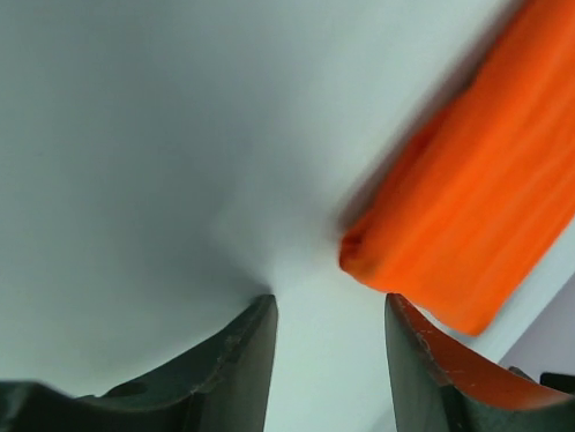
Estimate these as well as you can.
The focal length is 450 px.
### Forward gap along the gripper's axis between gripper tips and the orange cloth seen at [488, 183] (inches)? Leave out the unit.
1.9

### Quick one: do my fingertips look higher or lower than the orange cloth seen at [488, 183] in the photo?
lower

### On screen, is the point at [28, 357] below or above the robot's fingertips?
below

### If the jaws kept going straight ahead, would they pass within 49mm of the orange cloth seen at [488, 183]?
no

